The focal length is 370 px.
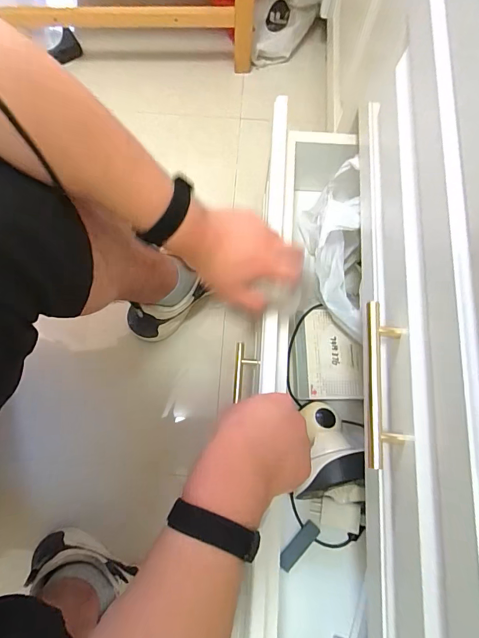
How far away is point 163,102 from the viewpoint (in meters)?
0.902

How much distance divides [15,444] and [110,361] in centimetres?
30.1

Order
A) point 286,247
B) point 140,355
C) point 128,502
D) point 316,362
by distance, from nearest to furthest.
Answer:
1. point 286,247
2. point 316,362
3. point 128,502
4. point 140,355

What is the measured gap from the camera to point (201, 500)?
0.278 metres

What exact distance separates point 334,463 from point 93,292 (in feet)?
1.196

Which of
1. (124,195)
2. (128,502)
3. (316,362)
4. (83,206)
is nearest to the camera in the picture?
(124,195)

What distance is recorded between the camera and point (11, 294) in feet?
1.233

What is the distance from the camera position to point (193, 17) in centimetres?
79.7

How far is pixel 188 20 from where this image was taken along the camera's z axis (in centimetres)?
80.2

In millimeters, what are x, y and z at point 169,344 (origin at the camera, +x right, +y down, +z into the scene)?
(-208, 77, 1095)

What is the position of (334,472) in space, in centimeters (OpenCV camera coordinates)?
(12.1, 19.6, 46.8)

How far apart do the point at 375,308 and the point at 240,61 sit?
33.15 inches

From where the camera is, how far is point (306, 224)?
0.654 meters

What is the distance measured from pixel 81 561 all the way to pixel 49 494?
0.923 ft

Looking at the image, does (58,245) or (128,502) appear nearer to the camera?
(58,245)

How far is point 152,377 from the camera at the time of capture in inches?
41.08

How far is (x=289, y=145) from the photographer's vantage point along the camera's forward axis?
1.954 feet

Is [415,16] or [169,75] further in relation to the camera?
[169,75]

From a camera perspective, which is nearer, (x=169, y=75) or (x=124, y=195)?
(x=124, y=195)

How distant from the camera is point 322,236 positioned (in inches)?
18.96

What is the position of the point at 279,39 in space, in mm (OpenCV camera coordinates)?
(92, -651, 897)

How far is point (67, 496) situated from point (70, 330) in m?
0.433

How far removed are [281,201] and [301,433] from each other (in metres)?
0.435
